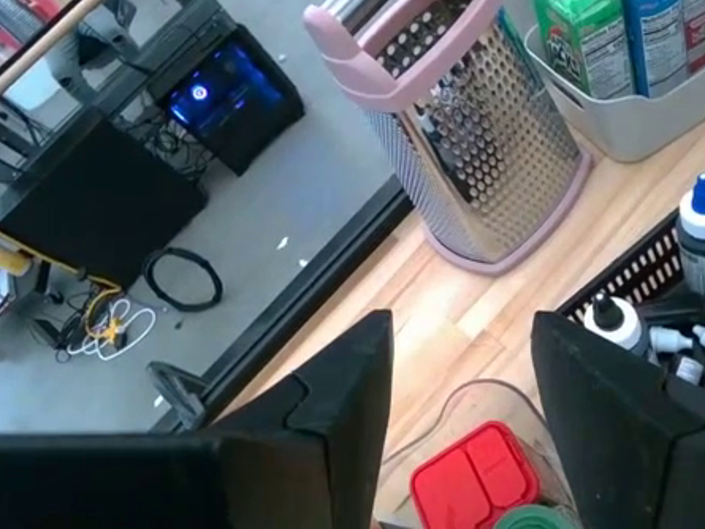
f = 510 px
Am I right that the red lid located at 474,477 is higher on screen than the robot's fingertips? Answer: no
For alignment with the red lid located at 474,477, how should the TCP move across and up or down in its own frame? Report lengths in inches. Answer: 0.7 in to the right / 6.0 in down
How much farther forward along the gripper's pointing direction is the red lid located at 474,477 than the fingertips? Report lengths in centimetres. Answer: 11.7 cm
